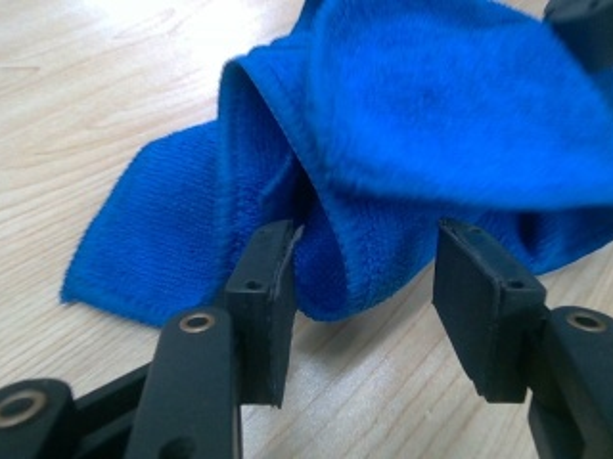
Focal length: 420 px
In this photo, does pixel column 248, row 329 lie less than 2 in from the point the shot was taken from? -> No.
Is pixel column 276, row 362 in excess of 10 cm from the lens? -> No.
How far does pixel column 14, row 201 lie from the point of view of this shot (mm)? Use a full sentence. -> Pixel column 14, row 201 has a depth from the camera of 154 mm.
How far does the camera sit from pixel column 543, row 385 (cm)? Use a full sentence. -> Seen from the camera, pixel column 543, row 385 lies at a depth of 6.6 cm.
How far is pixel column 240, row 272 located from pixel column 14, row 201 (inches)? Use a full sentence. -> Going straight from pixel column 240, row 272 to pixel column 14, row 201 covers 4.9 in.
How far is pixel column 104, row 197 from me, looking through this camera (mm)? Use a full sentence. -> From where the picture was taken, pixel column 104, row 197 is about 157 mm away.
